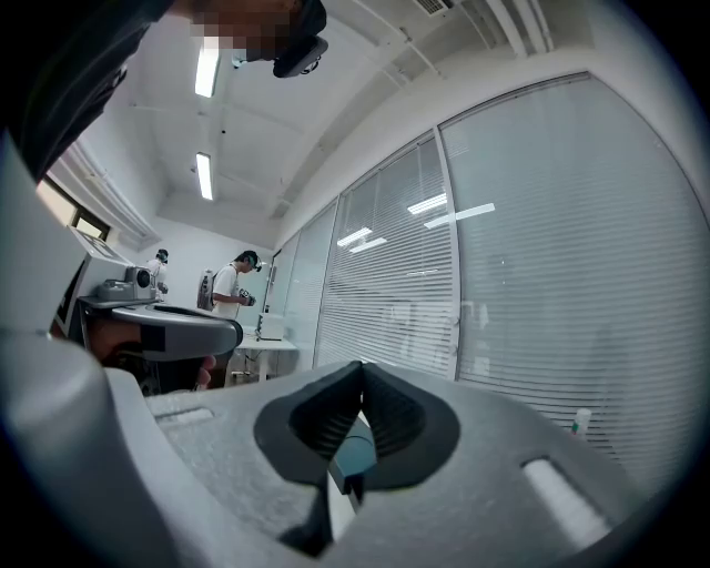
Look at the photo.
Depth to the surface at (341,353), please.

approx. 111.0cm

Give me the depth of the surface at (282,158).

approx. 247.2cm

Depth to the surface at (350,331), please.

approx. 108.9cm

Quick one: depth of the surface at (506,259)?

approx. 49.4cm

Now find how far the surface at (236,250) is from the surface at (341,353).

approx. 441.7cm

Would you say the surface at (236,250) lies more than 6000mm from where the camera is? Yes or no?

no

